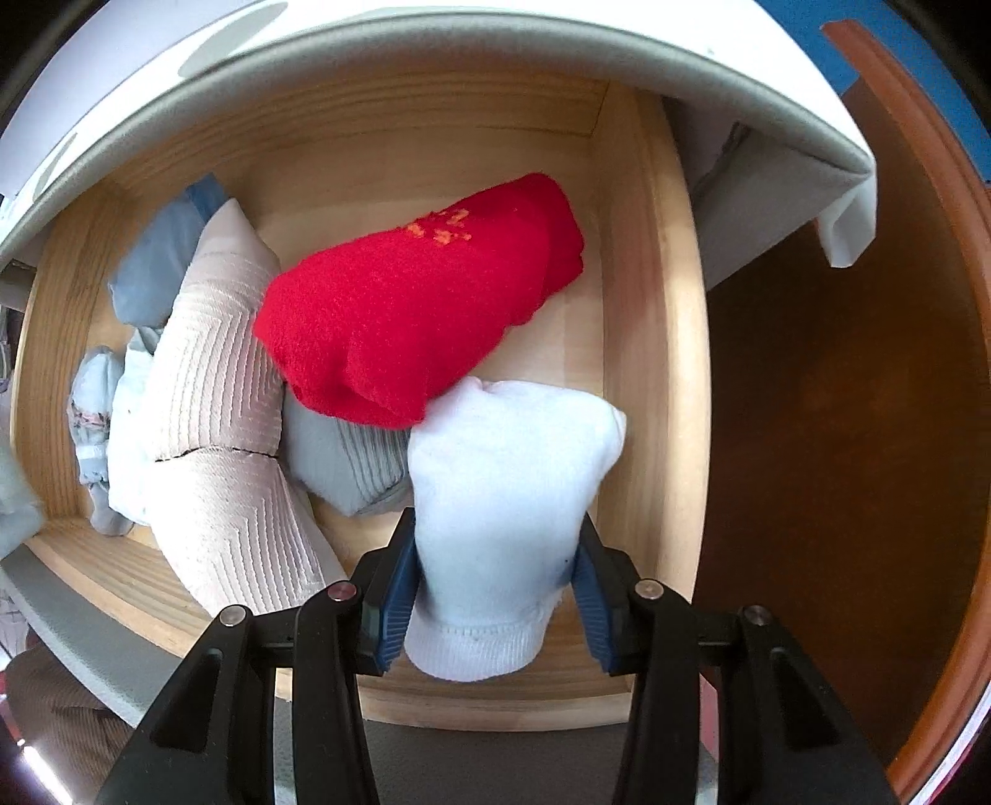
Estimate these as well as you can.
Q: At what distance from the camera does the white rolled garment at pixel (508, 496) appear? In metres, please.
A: I'd estimate 0.096 metres.
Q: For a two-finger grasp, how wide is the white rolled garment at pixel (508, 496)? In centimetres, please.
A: My estimate is 4.8 centimetres.
